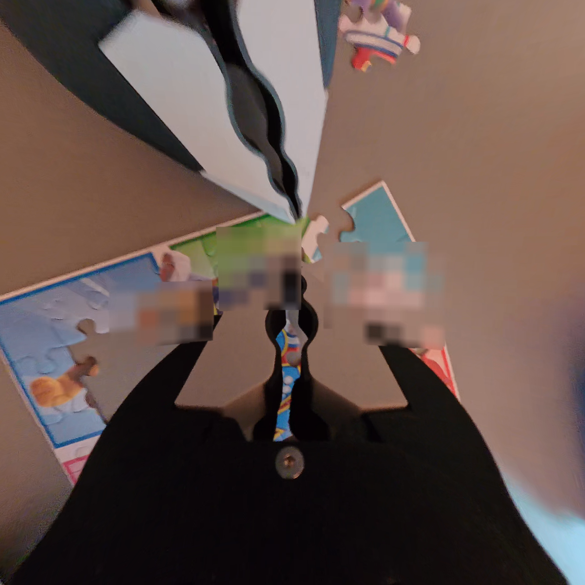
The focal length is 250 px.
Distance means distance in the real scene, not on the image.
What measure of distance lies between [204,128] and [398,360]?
103mm

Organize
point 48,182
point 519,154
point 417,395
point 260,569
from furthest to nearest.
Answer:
point 519,154 > point 48,182 > point 417,395 > point 260,569

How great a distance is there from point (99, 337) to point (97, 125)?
122 mm

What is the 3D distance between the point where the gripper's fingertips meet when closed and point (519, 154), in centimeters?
17.4

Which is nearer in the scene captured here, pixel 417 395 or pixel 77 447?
pixel 417 395

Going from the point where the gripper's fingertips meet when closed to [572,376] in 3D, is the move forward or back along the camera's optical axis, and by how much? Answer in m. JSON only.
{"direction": "forward", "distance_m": 0.040}

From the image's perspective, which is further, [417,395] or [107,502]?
[417,395]

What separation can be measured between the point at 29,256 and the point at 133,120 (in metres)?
0.123

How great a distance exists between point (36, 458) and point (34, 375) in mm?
54

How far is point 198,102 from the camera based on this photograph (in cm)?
8.0

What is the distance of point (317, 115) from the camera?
0.102 metres

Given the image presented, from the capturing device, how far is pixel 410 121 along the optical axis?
157 mm

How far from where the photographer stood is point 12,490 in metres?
0.153

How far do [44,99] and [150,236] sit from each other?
0.088m

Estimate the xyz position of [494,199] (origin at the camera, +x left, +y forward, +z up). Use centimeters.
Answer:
(-13.9, 16.9, 6.4)

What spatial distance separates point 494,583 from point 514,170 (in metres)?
0.220

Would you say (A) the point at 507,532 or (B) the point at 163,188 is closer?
(A) the point at 507,532

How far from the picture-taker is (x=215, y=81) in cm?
7.9

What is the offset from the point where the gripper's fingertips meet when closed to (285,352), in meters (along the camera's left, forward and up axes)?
(0.006, 0.012, -0.055)

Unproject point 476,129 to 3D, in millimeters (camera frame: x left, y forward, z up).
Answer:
(-121, 162, 107)

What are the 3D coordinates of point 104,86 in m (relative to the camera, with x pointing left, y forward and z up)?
(0.053, 0.069, 0.058)

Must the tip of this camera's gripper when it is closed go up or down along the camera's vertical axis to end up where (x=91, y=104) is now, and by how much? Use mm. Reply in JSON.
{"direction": "up", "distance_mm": 40}

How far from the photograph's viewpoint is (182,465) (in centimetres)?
4.9

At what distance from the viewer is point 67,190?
139 millimetres

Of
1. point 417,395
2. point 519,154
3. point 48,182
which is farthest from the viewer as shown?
point 519,154

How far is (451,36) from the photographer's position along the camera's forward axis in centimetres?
15.3

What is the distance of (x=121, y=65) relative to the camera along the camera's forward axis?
0.222 ft
